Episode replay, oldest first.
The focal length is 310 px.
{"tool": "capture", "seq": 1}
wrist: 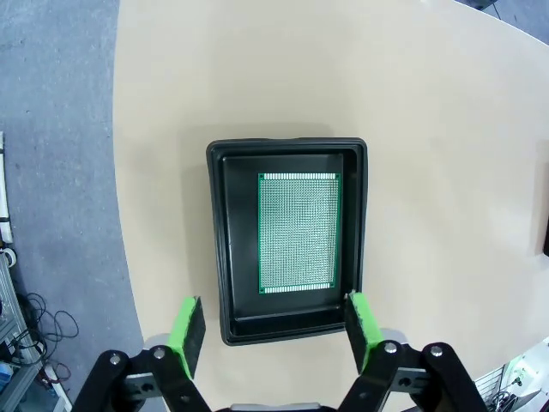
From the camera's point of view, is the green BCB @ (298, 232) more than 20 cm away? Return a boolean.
True
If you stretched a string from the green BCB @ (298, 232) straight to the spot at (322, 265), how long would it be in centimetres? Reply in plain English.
About 4.4 cm apart.
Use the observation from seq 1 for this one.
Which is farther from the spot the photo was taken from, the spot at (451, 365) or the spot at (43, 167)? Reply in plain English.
I'd go with the spot at (43, 167).
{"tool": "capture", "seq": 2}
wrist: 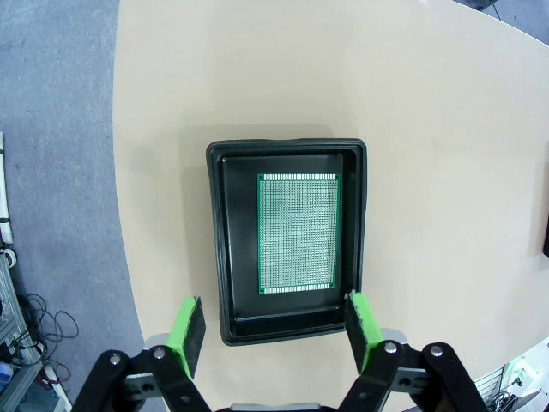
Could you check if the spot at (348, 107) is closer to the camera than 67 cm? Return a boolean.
True
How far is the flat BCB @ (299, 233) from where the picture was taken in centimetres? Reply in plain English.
The depth is 29.7 cm.
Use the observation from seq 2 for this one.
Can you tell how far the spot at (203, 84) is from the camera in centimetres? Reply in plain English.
Roughly 25.8 cm.
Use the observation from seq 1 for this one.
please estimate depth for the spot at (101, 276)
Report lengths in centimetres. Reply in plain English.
About 113.7 cm from the camera.
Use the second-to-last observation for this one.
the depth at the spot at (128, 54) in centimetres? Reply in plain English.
It's about 23.9 cm away.
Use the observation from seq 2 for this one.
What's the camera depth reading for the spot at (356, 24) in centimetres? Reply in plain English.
26.8 cm, roughly.
